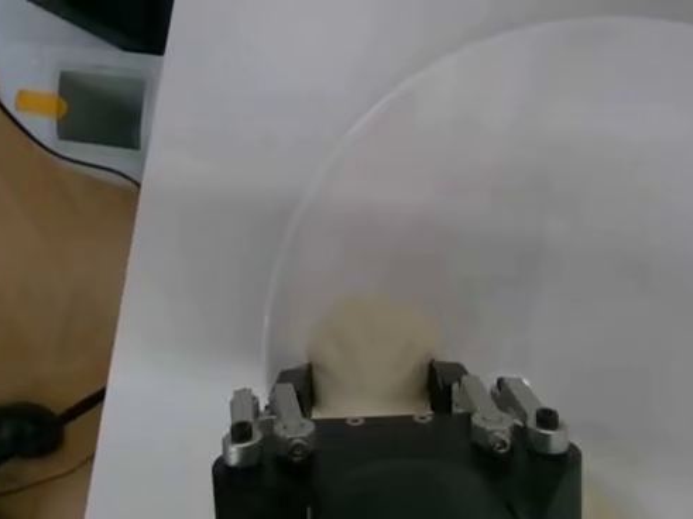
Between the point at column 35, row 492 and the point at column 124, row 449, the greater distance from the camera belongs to the point at column 35, row 492.
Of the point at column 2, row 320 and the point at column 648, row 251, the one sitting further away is the point at column 2, row 320.
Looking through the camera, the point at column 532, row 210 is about 23.3 centimetres away.
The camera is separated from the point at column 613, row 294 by 23.0 centimetres.
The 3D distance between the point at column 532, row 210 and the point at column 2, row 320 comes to 120.3 centimetres.
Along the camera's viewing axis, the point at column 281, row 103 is 25.4 centimetres out.
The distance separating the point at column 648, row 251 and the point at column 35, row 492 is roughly 127.4 centimetres.
